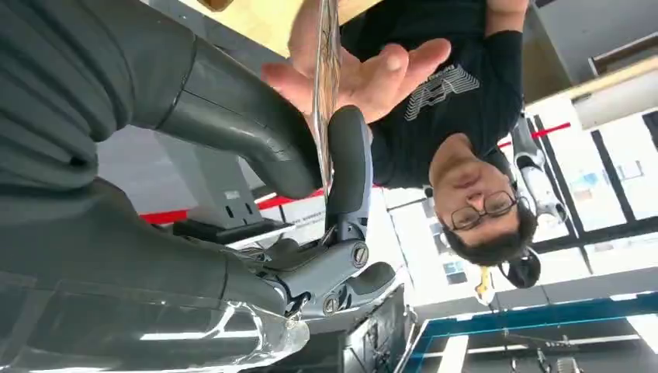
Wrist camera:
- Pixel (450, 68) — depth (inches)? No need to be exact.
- 32 in.
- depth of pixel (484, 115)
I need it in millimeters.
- 796 mm.
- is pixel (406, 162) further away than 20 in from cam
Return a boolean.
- True
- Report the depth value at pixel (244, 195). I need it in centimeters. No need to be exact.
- 124 cm.
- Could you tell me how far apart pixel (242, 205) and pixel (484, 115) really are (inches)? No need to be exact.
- 33 in.
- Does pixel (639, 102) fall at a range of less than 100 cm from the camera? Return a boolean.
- False
